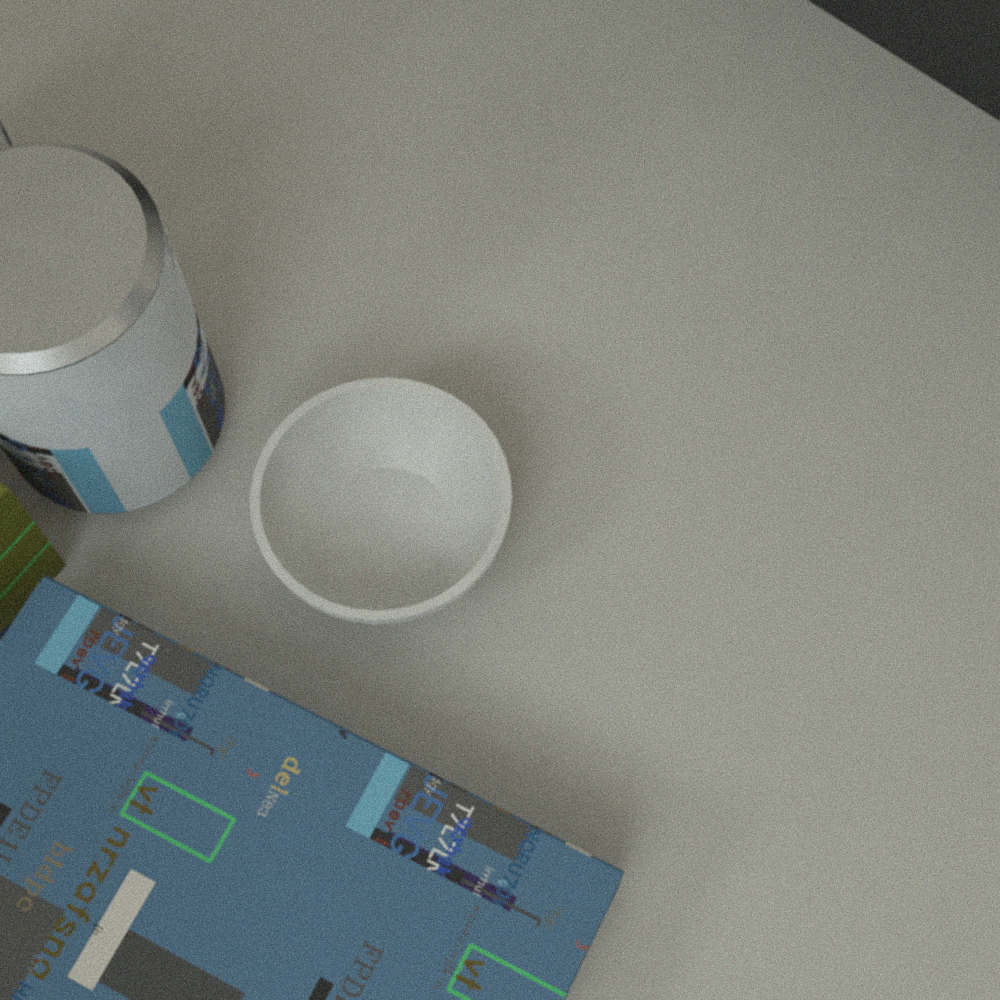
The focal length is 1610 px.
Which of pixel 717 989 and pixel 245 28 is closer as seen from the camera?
pixel 717 989

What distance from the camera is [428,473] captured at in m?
0.53

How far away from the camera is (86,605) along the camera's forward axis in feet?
1.59

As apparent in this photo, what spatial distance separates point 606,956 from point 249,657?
14.4 cm

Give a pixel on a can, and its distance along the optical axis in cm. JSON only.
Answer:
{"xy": [97, 337], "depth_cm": 43.4}

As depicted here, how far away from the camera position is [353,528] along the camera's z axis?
0.53 metres

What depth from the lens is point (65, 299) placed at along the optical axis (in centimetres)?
43.7

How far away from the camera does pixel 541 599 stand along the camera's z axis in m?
0.52

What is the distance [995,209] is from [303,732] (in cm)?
30.7

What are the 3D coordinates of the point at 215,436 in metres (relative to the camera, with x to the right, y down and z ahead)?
(-0.094, -0.021, 0.532)

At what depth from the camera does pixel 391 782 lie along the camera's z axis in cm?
46.4

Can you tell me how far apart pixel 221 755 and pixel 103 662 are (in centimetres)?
4.6

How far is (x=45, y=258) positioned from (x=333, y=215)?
0.15m

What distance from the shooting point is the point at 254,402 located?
21.52 inches

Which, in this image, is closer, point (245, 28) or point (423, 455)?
point (423, 455)

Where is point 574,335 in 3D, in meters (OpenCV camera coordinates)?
(0.026, -0.057, 0.555)

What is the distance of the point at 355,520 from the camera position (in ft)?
1.73

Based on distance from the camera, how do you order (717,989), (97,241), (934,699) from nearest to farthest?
1. (97,241)
2. (717,989)
3. (934,699)
